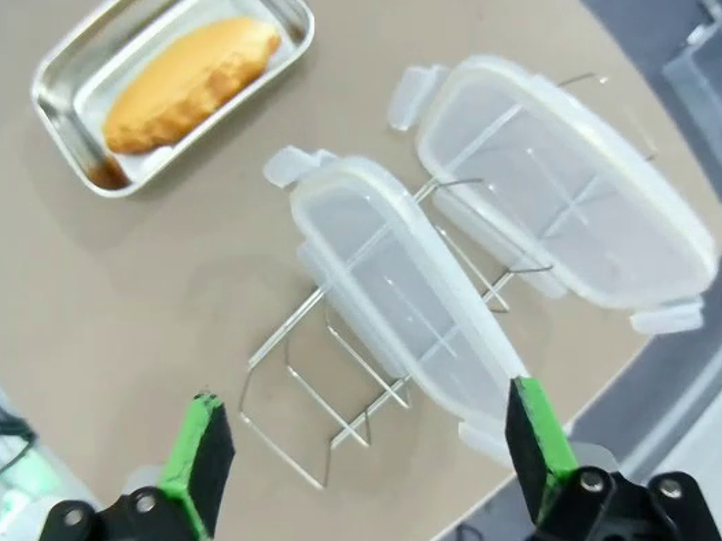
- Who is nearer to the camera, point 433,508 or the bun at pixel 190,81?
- The bun at pixel 190,81, I think.
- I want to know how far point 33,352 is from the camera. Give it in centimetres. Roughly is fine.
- I'd say 35 cm.
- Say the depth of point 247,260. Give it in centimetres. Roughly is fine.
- Roughly 36 cm from the viewpoint.
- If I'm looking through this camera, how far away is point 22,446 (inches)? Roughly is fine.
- About 14 in.
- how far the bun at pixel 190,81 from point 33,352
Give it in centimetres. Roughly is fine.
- About 25 cm, straight-line.
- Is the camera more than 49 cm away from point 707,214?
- No.
